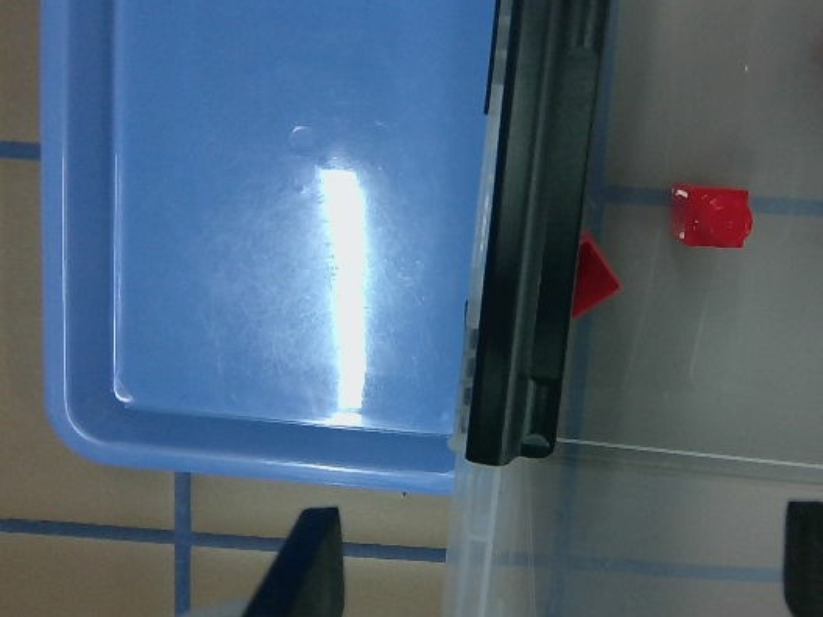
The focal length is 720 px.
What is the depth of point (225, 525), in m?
0.456
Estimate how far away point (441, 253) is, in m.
0.426
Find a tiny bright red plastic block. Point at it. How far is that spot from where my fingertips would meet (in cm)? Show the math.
Where the fingertips would meet: pixel (558, 519), depth ≈ 16.0 cm
Tiny bright red plastic block: pixel (711, 217), depth ≈ 36.7 cm
Ahead = object depth − fingertip depth = 36.7 − 16.0 = 20.7 cm
Right of the fingertips ≈ 9.3 cm
Down from the fingertips ≈ -7.9 cm
Straight-line distance = √(ahead² + right² + down²) = √(20.7² + 9.3² + (-7.9)²) = 24.0 cm
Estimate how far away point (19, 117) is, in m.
0.413
